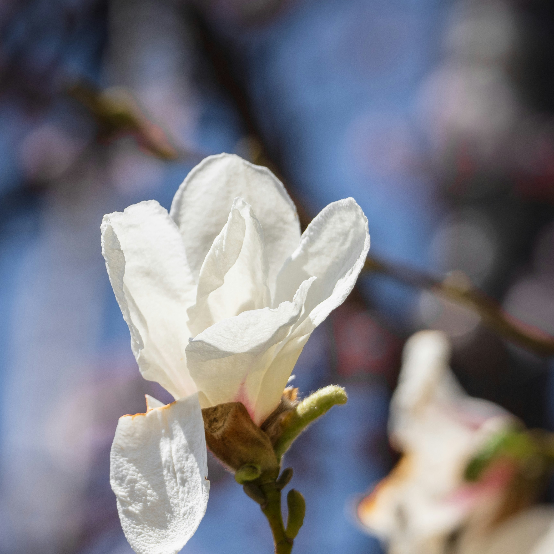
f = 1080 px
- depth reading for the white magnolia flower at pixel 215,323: 23.9 cm.
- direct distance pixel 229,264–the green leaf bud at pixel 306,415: 3.6 cm.
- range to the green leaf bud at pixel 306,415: 22.9 cm.
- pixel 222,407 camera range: 23.0 cm.
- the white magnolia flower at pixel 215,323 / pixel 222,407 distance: 2.0 cm.
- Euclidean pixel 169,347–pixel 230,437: 2.6 cm.
